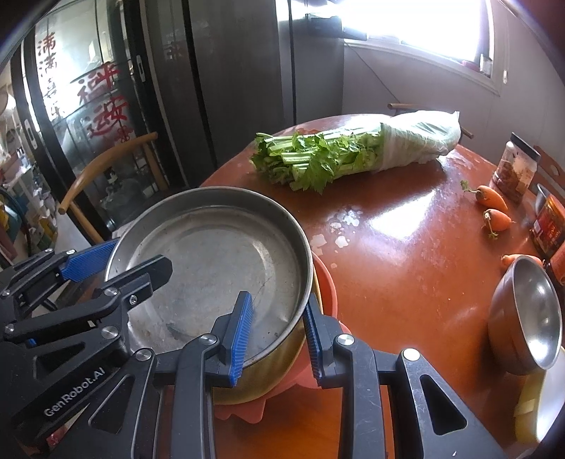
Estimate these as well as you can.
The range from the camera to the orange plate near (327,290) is 14.4 cm.
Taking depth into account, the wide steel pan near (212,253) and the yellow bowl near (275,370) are 9.1 cm apart.
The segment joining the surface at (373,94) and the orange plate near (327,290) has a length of 128.0 cm.
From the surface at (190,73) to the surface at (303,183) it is 102.2 cm.
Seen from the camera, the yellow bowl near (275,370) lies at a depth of 10.9 cm.
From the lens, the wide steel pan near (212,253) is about 15.3 cm away.
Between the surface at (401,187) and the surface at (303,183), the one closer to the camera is the surface at (303,183).
